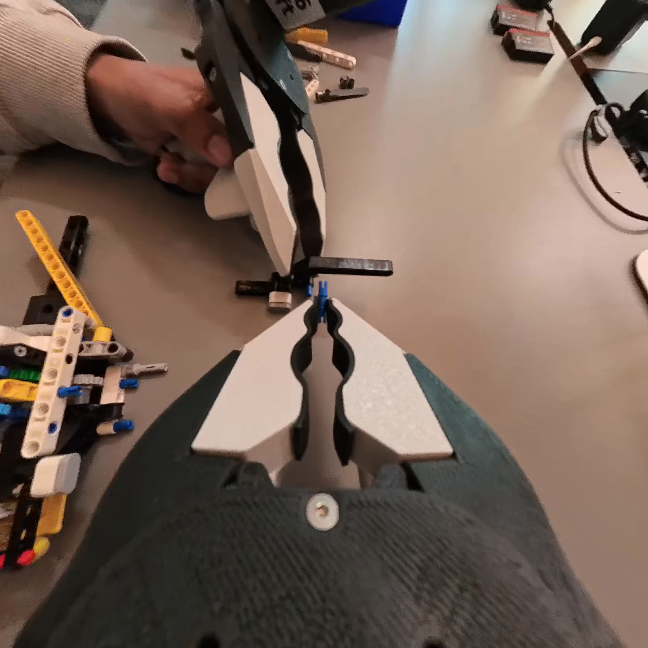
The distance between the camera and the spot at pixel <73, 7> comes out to 12.7 inches.
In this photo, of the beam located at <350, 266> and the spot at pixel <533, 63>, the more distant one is the spot at pixel <533, 63>.
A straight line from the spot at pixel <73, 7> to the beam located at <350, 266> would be 19.3 inches long.
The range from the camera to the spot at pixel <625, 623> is 5.5 inches.
